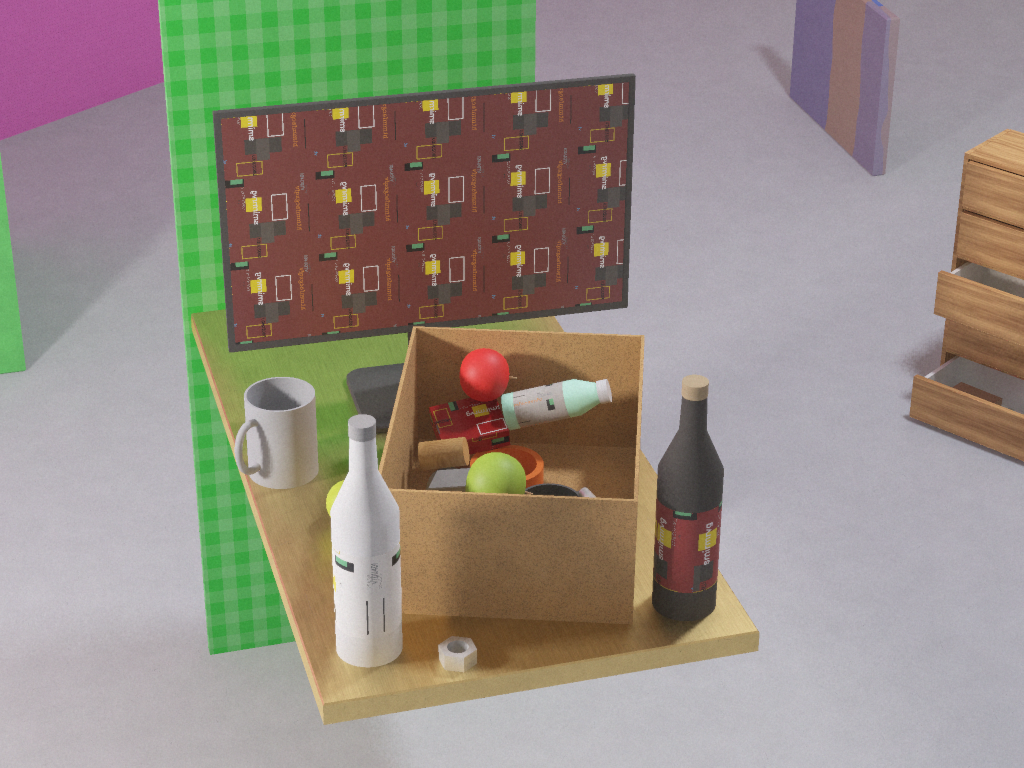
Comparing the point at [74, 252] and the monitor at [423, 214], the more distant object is the point at [74, 252].
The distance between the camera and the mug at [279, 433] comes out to 2.77 metres.
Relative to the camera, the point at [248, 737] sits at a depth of 3.36 metres.
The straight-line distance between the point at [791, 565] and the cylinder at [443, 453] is 1.21 metres.
